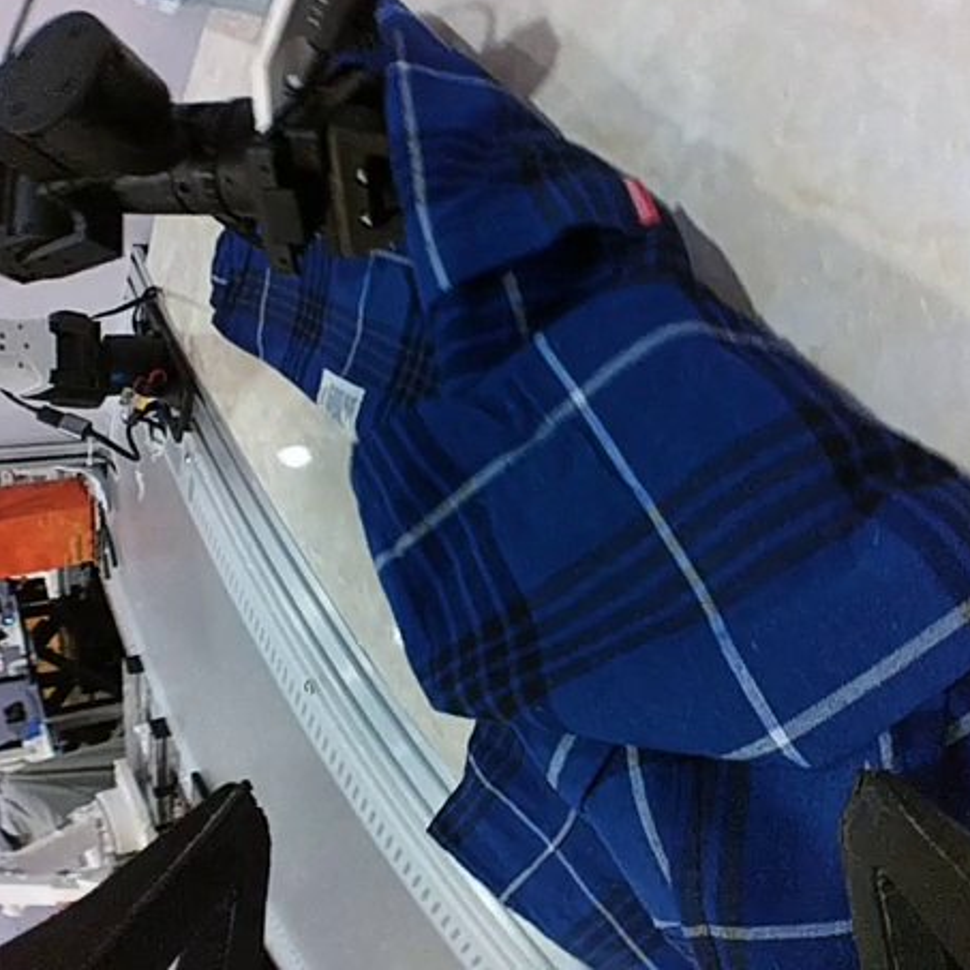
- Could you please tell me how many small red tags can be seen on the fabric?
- One red tag
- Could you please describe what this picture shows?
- A black robot arm is at one end of a crumpled blue plaid garment lying on a pale tabletop, with the dark jaws of another gripper in the foreground and a cluttered room behind.
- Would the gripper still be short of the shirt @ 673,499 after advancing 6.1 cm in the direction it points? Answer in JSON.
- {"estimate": true}
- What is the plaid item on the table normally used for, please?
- Wearing as clothing
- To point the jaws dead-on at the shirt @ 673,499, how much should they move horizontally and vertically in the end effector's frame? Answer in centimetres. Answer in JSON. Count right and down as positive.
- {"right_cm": 2.9, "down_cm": -0.4}
